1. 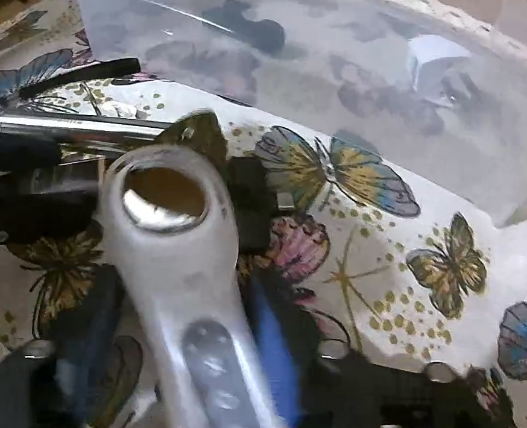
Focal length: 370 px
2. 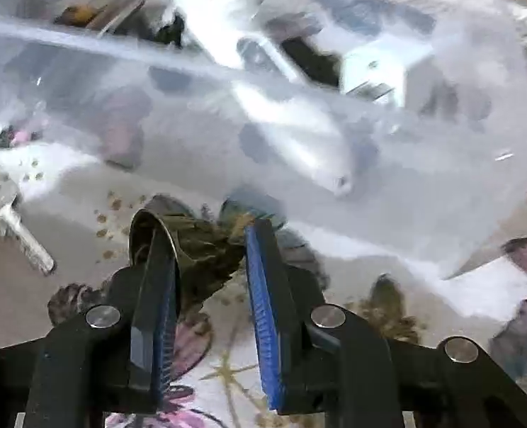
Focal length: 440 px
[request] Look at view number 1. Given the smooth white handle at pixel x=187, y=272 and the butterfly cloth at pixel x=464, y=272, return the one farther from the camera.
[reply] butterfly cloth
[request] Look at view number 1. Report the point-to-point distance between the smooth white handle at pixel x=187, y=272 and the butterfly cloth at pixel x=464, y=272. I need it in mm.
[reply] 118
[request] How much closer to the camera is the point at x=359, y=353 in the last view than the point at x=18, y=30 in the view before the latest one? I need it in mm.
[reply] 144
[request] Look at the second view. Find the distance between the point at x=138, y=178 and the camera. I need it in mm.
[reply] 185
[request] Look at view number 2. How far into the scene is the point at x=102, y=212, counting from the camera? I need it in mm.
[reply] 176
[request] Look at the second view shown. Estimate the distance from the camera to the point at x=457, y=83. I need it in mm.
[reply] 219
